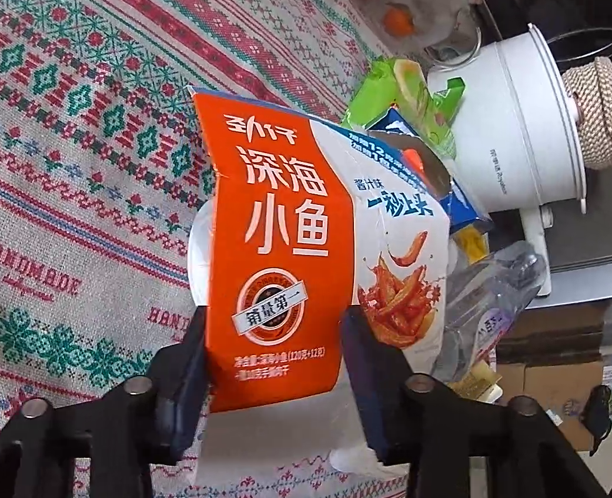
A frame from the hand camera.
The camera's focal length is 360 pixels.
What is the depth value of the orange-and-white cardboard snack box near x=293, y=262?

about 10.4 cm

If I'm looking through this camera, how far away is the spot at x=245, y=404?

about 10.1 cm

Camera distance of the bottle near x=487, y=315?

about 19.2 cm

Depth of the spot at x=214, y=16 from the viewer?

about 16.8 cm

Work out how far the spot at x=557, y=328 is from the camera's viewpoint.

about 79.7 cm

